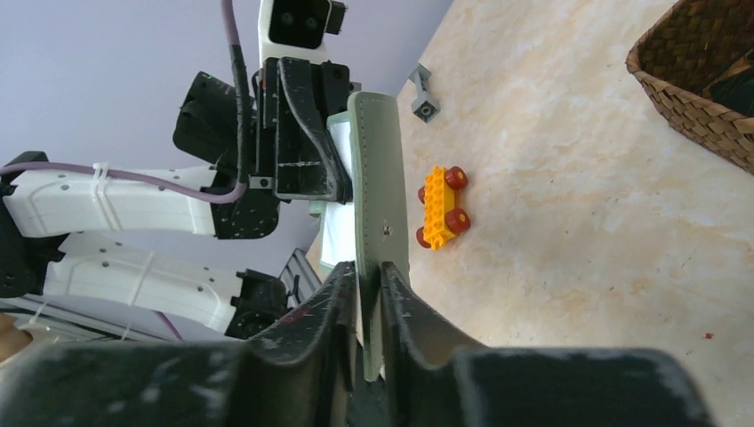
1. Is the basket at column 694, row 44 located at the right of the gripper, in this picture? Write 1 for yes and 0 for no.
1
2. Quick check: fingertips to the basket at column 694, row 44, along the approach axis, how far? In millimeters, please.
178
